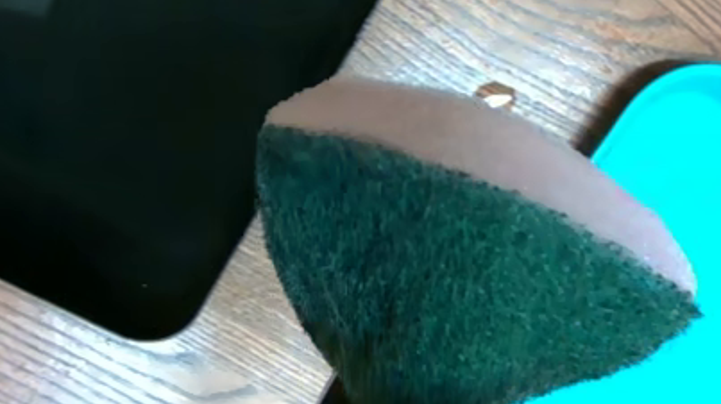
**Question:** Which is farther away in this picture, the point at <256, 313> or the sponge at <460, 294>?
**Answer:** It's the point at <256, 313>.

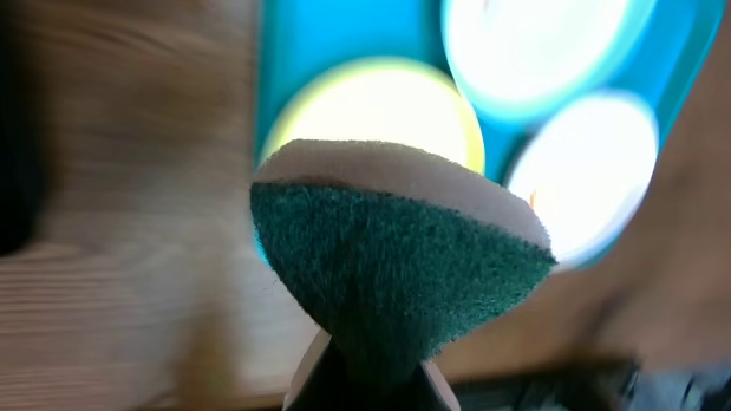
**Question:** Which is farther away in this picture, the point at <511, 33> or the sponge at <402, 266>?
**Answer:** It's the point at <511, 33>.

